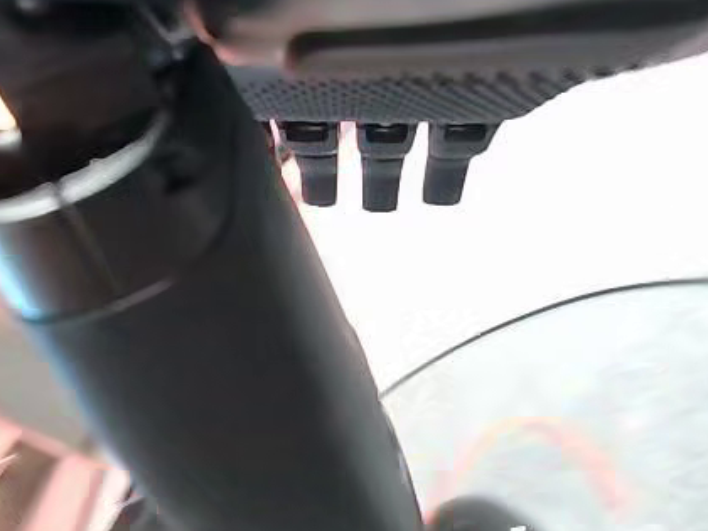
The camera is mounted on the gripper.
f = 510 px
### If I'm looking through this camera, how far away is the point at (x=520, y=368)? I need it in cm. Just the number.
32.0

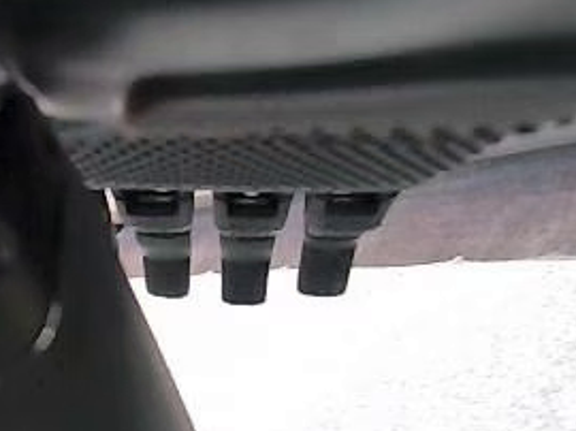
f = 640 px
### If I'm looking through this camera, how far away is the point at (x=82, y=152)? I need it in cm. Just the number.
8.2

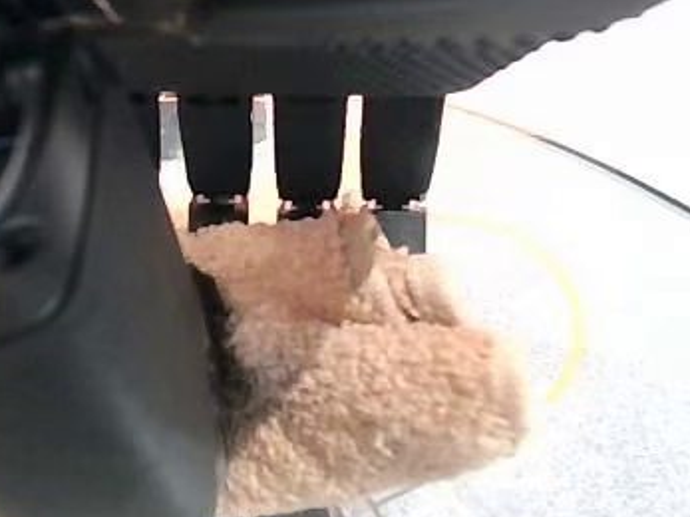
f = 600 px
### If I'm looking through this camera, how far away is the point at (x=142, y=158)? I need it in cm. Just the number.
7.1

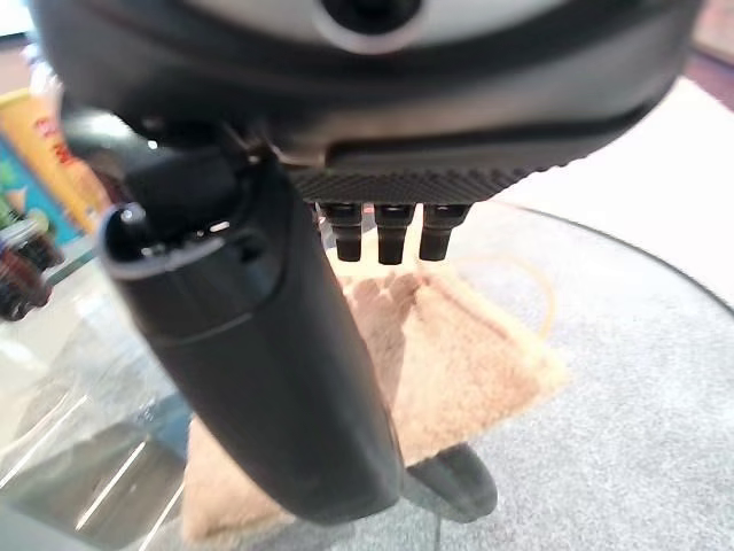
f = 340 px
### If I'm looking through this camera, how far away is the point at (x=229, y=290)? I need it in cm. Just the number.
6.5

